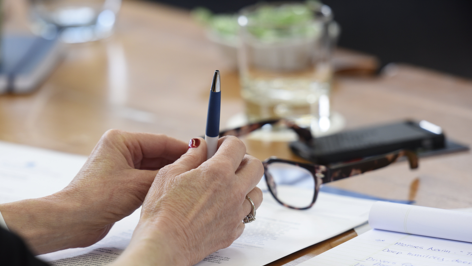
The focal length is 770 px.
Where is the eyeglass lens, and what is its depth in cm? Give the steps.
Pixel: (291, 184)
Edge pixels: (268, 164), (312, 201)
Apparent span = √((312 - 268)² + (201 - 164)²) = 57 px
Real span ≈ 5.0 cm
Depth = focal length × real span / apparent span = 770 × 5.0 / 57 = 67.5 cm
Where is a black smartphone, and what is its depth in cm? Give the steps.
Pixel: (371, 141)
Edge pixels: (293, 152), (444, 134)
Apparent span = √((444 - 293)² + (152 - 134)²) = 152 px
Real span ≈ 14.6 cm
Depth = focal length × real span / apparent span = 770 × 14.6 / 152 = 74.0 cm
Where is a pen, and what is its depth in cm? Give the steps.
Pixel: (214, 115)
Edge pixels: (208, 159), (217, 70)
Apparent span = √((217 - 208)² + (159 - 70)²) = 89 px
Real span ≈ 6.6 cm
Depth = focal length × real span / apparent span = 770 × 6.6 / 89 = 57.1 cm
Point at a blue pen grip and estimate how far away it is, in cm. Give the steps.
Pixel: (213, 114)
Edge pixels: (212, 136), (215, 92)
Apparent span = √((215 - 212)² + (136 - 92)²) = 44 px
Real span ≈ 3.3 cm
Depth = focal length × real span / apparent span = 770 × 3.3 / 44 = 57.8 cm
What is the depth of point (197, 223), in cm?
52.4
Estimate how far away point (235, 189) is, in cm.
54.0
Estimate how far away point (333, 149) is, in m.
0.721
